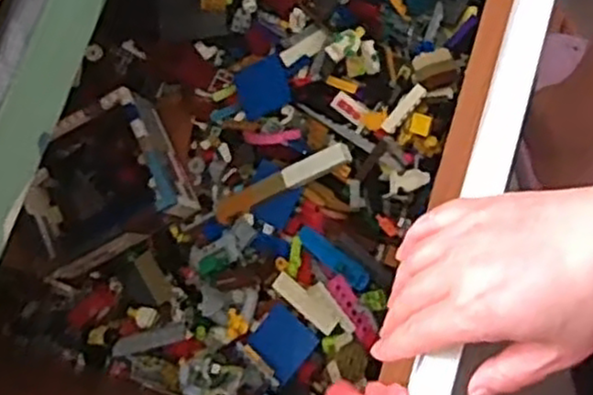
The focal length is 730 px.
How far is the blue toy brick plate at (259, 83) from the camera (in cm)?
66.1
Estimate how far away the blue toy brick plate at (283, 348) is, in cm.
59.1
